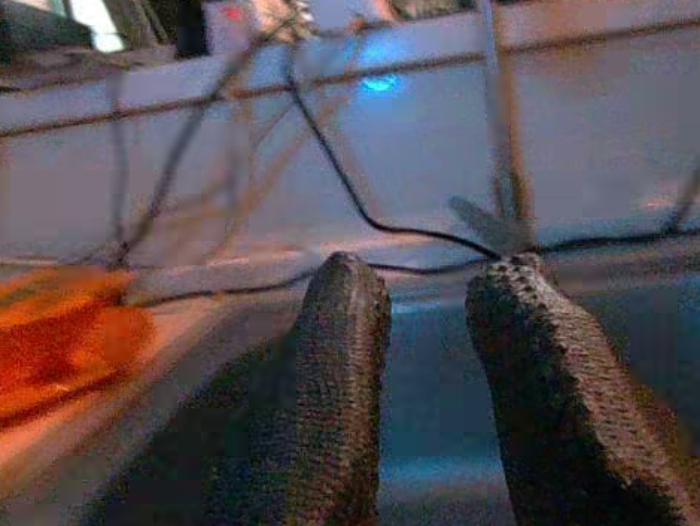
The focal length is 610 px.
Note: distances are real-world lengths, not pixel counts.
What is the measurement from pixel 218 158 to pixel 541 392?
0.538 meters

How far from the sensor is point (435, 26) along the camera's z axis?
0.490 metres

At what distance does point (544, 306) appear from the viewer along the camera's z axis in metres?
0.079

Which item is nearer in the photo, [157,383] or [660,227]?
[157,383]

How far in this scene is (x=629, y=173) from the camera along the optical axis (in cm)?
50.3

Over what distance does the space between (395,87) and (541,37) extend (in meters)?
0.132

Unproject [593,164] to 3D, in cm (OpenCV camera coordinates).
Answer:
(21.7, -8.8, 50.7)

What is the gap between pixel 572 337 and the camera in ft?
0.235

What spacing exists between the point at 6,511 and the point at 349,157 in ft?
1.240

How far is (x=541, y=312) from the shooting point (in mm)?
78

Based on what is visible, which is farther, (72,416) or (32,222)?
(32,222)

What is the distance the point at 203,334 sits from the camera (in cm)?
49.7

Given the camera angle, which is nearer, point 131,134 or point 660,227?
point 660,227

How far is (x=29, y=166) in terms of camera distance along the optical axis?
2.015 feet

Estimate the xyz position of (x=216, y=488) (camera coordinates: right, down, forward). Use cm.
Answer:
(-1.4, 2.3, 6.3)

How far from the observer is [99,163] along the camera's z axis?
59.2 centimetres

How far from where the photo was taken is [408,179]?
54.1 centimetres

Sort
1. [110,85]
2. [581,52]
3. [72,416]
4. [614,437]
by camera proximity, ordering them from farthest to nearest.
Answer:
1. [110,85]
2. [581,52]
3. [72,416]
4. [614,437]

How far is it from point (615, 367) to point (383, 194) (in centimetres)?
48.9

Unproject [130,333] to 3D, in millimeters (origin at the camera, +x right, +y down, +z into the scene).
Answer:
(-174, 55, 486)

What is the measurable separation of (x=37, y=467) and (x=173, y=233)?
32.7cm

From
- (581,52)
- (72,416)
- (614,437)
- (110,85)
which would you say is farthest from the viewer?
(110,85)

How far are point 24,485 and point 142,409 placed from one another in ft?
0.282
